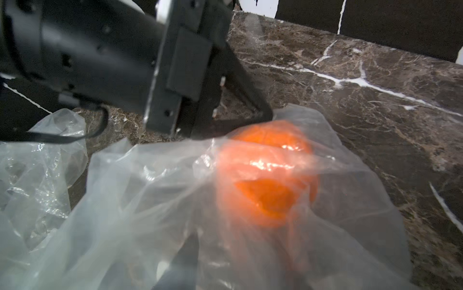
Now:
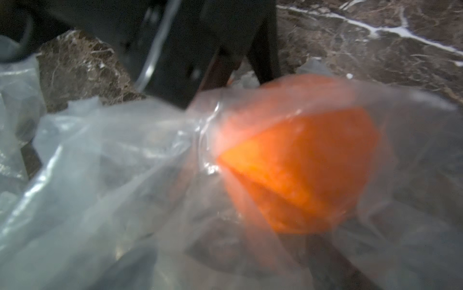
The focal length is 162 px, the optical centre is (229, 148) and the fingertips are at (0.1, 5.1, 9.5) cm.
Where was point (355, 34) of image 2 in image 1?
[322, 85]
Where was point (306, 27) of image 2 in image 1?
[283, 81]
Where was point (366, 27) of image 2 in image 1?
[331, 79]
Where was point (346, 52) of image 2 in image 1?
[315, 101]
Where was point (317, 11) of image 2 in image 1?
[293, 67]
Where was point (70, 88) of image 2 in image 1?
[101, 139]
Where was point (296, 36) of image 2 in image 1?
[275, 89]
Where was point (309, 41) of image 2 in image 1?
[285, 93]
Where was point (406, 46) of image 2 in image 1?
[364, 94]
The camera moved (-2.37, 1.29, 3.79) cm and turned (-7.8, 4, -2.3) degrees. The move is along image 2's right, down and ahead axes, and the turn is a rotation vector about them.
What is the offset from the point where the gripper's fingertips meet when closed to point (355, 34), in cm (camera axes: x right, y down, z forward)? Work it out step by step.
Same point in image 1: (322, 85)
Lens distortion: small
Corrected for the turn = (322, 85) rotated by (7.8, -4, 2.3) degrees = (316, 65)
Shift in x = 316 - 355 = -39 px
Pixels from centre = 316 - 229 = 87 px
Depth = (focal length * move right - pixels from centre * move ahead) / shift = (162 * (-2.37) - 87 * 3.79) / (-39) = (-383.94 - 329.73) / (-39) = -713.67 / (-39) = 18.3 cm
Right of the camera: about 14.3 cm
Down from the camera: about -12.0 cm
Offset = (right, down, depth) - fingertips = (14.3, -12.0, 18.3) - (0.1, 5.1, 9.5) = (14.2, -17.1, 8.8) cm
Would closing now pinch that exact spot? no
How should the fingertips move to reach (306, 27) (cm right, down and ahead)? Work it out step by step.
Same point in image 1: (283, 81)
Lens distortion: small
Corrected for the turn = (283, 81) rotated by (7.8, -4, 2.3) degrees = (277, 57)
Shift in y = 57 - 27 = 30 px
Pixels from centre = 57 - 148 = -91 px
Depth = (focal length * move down - pixels from centre * move ahead) / shift = (162 * 1.29 - (-91) * 3.79) / 30 = (208.98 - (-344.89)) / 30 = 553.87 / 30 = 18.5 cm
Right of the camera: about 8.8 cm
Down from the camera: about -13.0 cm
Offset = (right, down, depth) - fingertips = (8.8, -13.0, 18.5) - (0.1, 5.1, 9.5) = (8.7, -18.1, 9.0) cm
Would closing now pinch that exact spot? no
